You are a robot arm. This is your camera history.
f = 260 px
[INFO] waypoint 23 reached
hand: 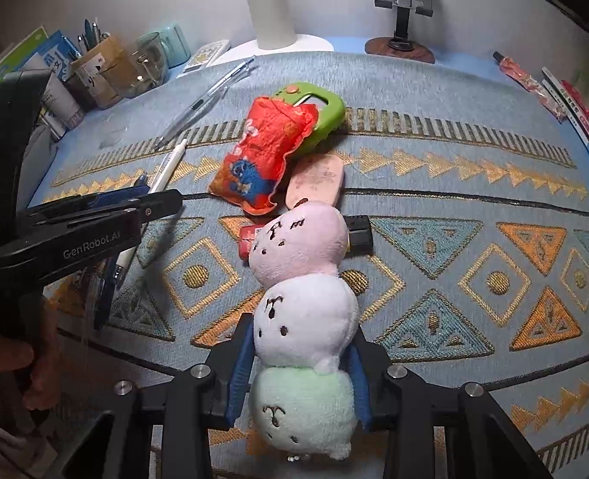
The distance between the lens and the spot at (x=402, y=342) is 12.8 cm.
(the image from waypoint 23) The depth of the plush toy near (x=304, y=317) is 8.9 cm.
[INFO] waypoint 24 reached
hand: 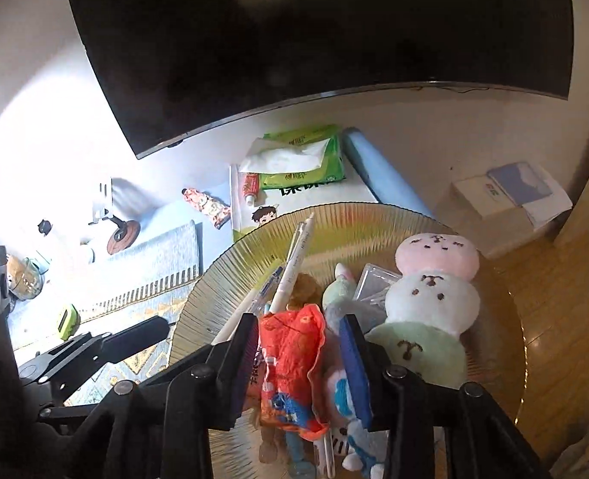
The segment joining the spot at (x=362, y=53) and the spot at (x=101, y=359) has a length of 41.5 cm.
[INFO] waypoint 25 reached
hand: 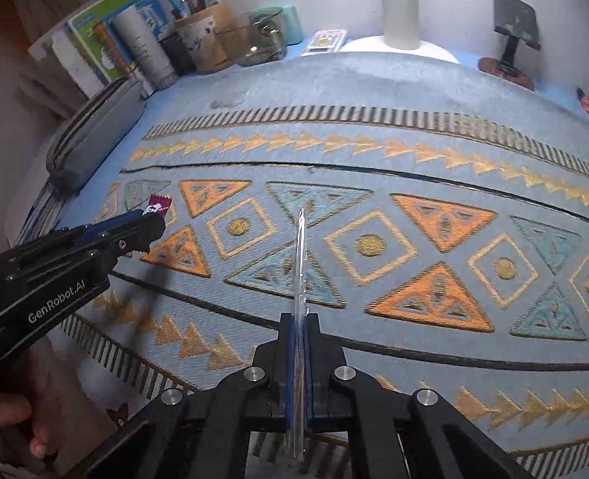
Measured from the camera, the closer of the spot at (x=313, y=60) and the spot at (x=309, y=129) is the spot at (x=309, y=129).
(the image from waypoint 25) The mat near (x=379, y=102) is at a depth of 22.8 cm.
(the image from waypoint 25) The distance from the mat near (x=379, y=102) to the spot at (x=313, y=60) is 11.1 cm.
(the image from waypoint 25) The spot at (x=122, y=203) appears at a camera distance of 26.0 cm.
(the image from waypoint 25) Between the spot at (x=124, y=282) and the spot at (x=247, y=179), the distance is 14.9 cm.
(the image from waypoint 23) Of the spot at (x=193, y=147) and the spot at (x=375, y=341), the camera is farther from the spot at (x=193, y=147).
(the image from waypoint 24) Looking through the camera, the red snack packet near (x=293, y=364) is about 13.9 cm away.
